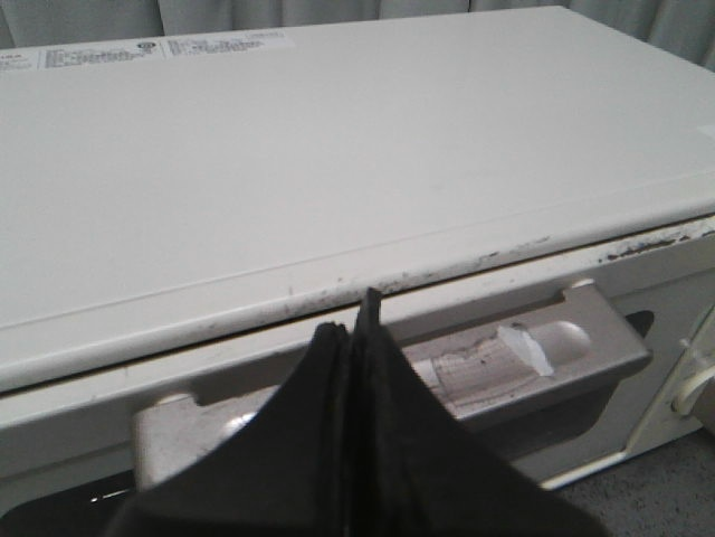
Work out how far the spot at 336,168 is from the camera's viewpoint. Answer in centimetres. 23.7
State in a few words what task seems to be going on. Reaching toward a white appliance-like unit, perhaps to open or close it.
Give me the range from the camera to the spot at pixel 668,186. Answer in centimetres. 23.4
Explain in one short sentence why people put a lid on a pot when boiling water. A lid traps heat and steam, so the water boils faster.
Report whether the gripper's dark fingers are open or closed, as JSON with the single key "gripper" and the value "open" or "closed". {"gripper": "closed"}
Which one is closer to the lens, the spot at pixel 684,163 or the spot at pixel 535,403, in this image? spot at pixel 535,403
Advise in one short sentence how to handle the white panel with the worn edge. Move it slowly and gently, taking care not to chip its worn edge any further.
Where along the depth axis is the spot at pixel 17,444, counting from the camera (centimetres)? 15.4
